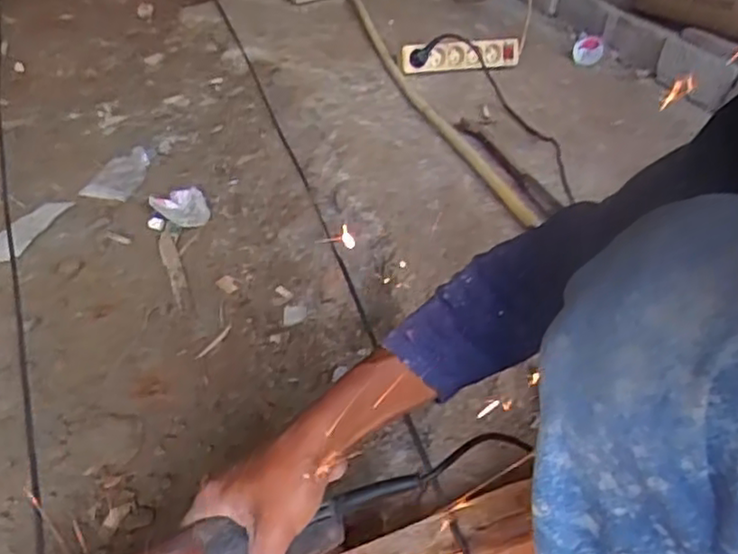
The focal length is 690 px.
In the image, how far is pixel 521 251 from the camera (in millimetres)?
501

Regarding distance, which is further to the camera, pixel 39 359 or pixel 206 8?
pixel 206 8

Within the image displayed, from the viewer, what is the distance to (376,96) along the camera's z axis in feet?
4.279

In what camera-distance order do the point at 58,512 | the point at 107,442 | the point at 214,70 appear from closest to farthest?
1. the point at 58,512
2. the point at 107,442
3. the point at 214,70

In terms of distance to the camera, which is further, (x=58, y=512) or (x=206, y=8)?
(x=206, y=8)

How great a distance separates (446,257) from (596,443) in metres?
0.642

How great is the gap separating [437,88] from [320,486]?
1027 mm

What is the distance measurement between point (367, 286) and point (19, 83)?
0.960m

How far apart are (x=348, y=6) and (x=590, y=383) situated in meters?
1.501

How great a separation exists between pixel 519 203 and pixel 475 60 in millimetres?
481

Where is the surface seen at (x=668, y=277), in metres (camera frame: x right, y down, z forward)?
(0.109, 0.000, 0.251)

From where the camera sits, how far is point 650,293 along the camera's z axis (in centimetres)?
25.4

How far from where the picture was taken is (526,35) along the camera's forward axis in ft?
4.921

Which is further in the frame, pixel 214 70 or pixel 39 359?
pixel 214 70

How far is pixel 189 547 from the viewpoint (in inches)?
19.23

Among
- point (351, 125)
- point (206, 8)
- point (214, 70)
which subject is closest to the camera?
point (351, 125)

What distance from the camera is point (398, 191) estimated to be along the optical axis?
1.039 m

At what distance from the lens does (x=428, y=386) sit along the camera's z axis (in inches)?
20.11

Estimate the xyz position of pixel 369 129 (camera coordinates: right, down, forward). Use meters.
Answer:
(0.001, -0.254, 1.186)

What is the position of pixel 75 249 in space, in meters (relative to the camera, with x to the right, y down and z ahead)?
(-0.436, -0.041, 1.023)

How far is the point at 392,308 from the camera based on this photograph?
34.09 inches

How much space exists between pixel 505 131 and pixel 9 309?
85.9cm

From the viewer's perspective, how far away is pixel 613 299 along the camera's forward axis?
265 mm
